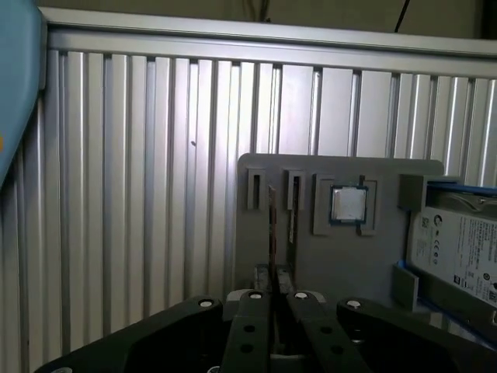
<question>Is the square processor's width under 2 centimetres?
a) Yes
b) No</question>
<answer>b)</answer>
<question>What is the direct line distance between the square processor @ (347, 210) and the grey parts holder @ (344, 260)?
a) 2.4 centimetres
b) 3.6 centimetres
c) 5.4 centimetres</question>
<answer>c)</answer>
<question>Depth reading at the grey parts holder @ (344, 260)?
a) 6.5 centimetres
b) 30.5 centimetres
c) 14.1 centimetres</question>
<answer>b)</answer>
<question>Range to the square processor?
a) 28.9 centimetres
b) 61.6 centimetres</question>
<answer>a)</answer>
